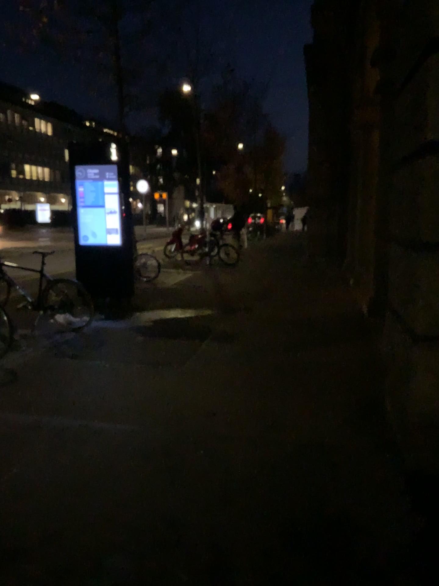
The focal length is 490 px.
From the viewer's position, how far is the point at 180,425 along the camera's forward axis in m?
3.37

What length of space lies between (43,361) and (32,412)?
1.20 meters

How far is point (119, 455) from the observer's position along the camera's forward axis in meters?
2.92

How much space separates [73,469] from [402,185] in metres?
2.56

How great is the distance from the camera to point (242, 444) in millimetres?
3107

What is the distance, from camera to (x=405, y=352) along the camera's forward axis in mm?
2934

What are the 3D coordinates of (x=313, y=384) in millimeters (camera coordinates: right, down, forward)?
(805, 833, 4172)

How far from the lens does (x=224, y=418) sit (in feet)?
11.5

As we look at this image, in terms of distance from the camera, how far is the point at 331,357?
15.8 ft

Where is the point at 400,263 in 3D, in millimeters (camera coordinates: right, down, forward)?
(1156, -148, 3123)

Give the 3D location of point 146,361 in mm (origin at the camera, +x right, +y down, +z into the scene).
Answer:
(-701, 728, 4758)

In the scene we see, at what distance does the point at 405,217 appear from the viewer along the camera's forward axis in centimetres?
307

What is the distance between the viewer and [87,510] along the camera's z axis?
239 cm

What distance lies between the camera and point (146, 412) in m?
3.58
